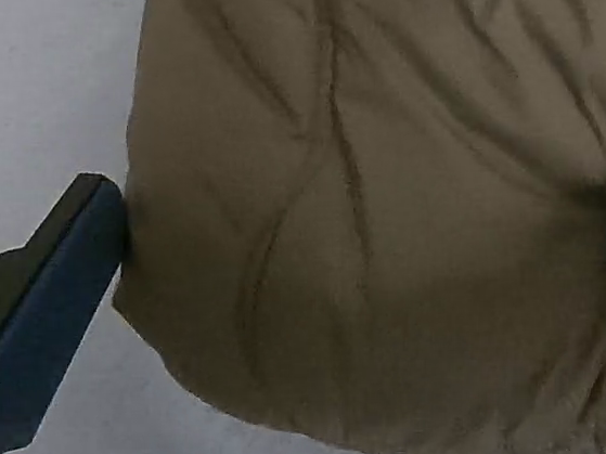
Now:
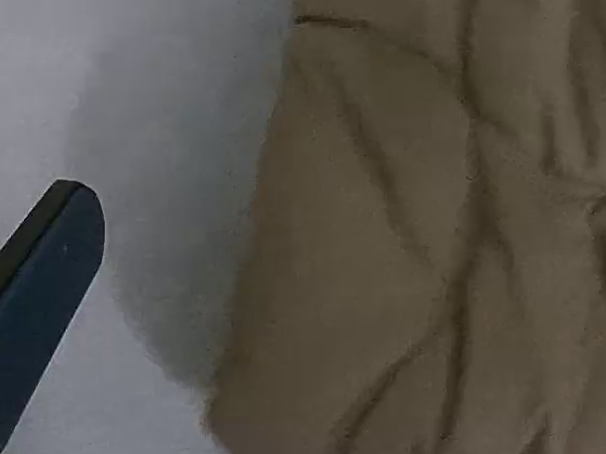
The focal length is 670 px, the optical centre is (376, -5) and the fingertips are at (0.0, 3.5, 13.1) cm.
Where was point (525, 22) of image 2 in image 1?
out of view
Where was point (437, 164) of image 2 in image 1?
out of view
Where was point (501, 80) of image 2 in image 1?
out of view
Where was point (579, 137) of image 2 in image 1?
out of view
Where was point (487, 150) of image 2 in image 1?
out of view
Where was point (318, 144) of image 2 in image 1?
[160, 15]
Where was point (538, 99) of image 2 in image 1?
out of view
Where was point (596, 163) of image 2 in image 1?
out of view
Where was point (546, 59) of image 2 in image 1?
out of view
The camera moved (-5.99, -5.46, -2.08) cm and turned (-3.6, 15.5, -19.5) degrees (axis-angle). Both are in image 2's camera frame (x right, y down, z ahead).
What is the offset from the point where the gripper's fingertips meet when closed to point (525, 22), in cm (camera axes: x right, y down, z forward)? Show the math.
Match in image 1: out of view, so can't triangulate
Depth by eye: about 15.4 cm
Right of the camera = (x - centre x) * depth / focal length = (525 - 376) * 15.4 / 670 = 3.4 cm
Down from the camera = (y - centre y) * depth / focal length = (22 - (-5)) * 15.4 / 670 = 0.6 cm
From the fingertips = (right, down, depth) - fingertips = (3.4, 0.6, 15.4) - (0.0, 3.5, 13.1) = (3.4, -2.9, 2.3) cm
Would the fingertips close on that exact spot? no
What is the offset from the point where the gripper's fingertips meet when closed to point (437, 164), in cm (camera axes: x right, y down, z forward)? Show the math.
Match in image 1: out of view, so can't triangulate
Depth by eye: about 13.8 cm
Right of the camera = (x - centre x) * depth / focal length = (437 - 376) * 13.8 / 670 = 1.3 cm
Down from the camera = (y - centre y) * depth / focal length = (164 - (-5)) * 13.8 / 670 = 3.5 cm
From the fingertips = (right, down, depth) - fingertips = (1.3, 3.5, 13.8) - (0.0, 3.5, 13.1) = (1.3, 0.0, 0.7) cm
Would the fingertips close on that exact spot? maybe
